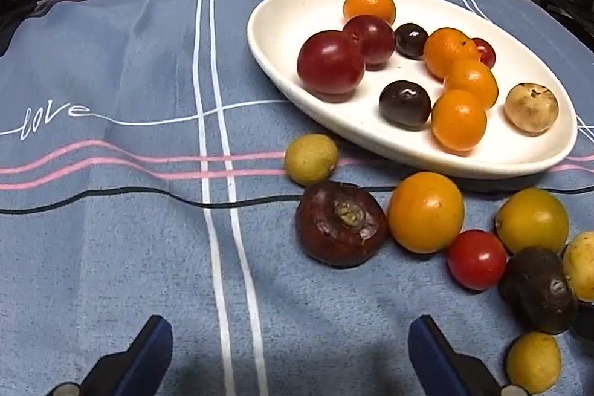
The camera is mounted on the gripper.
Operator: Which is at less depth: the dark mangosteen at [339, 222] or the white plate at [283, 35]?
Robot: The dark mangosteen, I think.
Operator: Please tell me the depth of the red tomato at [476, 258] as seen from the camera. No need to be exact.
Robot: About 15 cm from the camera.
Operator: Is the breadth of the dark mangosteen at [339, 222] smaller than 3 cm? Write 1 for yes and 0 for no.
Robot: 0
